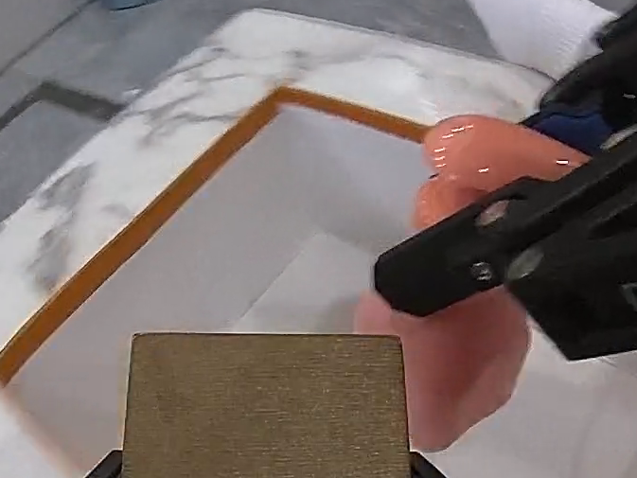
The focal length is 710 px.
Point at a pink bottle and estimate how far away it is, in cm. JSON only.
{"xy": [459, 369], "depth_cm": 15.3}
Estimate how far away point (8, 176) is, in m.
1.323
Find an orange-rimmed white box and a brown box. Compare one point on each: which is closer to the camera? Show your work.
Orange-rimmed white box: at (137, 237), depth ≈ 30.4 cm
Brown box: at (265, 473), depth ≈ 12.7 cm
Depths: 12.7 < 30.4
Answer: brown box
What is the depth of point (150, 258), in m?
0.309
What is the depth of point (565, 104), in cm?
13.7
